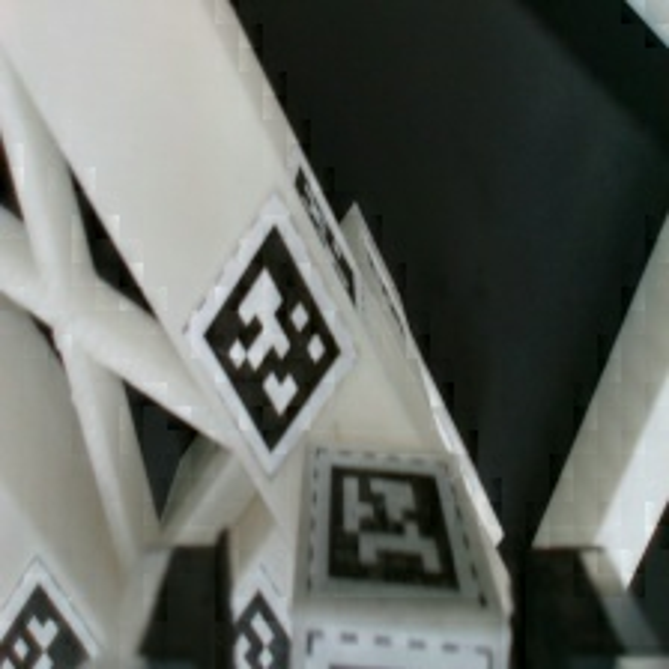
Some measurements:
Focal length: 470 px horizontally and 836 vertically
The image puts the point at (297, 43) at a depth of eighteen centimetres.
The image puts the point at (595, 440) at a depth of twenty centimetres.
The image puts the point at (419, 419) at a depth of ten centimetres.
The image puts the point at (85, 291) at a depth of ten centimetres.
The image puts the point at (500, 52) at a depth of eighteen centimetres.
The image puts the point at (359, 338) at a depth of nine centimetres.
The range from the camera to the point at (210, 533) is eleven centimetres.
